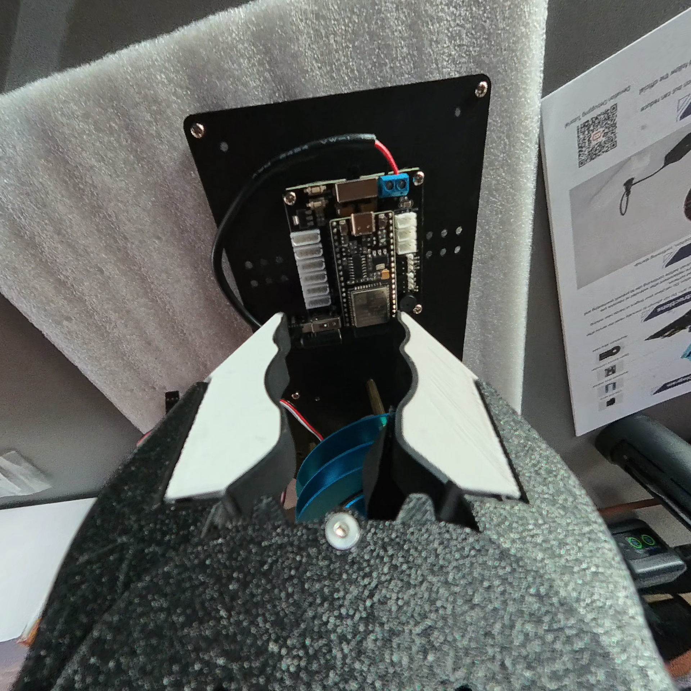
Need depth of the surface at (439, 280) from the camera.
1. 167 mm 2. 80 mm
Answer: 1
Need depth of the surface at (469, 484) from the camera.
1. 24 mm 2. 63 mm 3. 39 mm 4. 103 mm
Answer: 2
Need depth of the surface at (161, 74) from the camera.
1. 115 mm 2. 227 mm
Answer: 1
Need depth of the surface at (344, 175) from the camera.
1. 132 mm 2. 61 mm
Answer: 1
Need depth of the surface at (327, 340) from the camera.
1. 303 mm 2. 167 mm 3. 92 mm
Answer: 2
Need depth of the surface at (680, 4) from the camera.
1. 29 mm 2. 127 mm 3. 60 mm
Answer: 2
